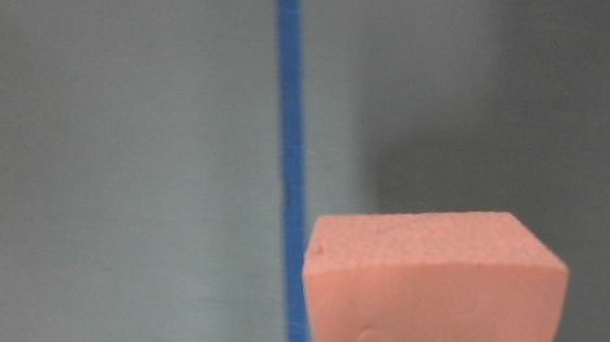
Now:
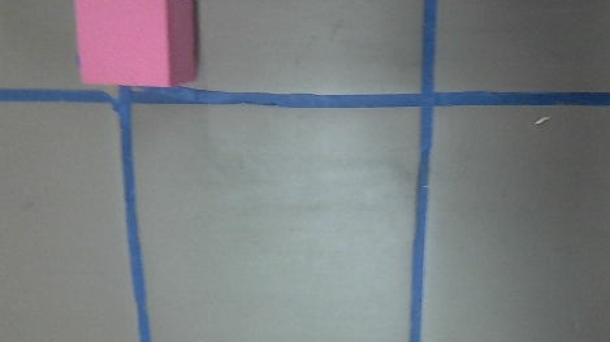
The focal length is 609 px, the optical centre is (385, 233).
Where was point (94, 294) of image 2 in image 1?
out of view
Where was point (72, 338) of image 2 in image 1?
out of view
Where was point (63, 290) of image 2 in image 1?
out of view
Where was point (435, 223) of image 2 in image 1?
out of view
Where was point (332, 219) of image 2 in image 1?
out of view
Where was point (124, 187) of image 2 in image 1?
out of view
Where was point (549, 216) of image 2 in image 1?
out of view
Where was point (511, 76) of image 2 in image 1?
out of view
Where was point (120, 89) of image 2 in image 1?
out of view
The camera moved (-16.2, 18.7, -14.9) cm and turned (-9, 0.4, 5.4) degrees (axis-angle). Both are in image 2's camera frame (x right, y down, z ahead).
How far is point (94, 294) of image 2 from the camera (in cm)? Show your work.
Match in image 1: out of view, so can't triangulate
Depth by eye ≈ 53.0 cm
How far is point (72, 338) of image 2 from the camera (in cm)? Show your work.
Match in image 1: out of view, so can't triangulate
Depth by eye ≈ 54.5 cm
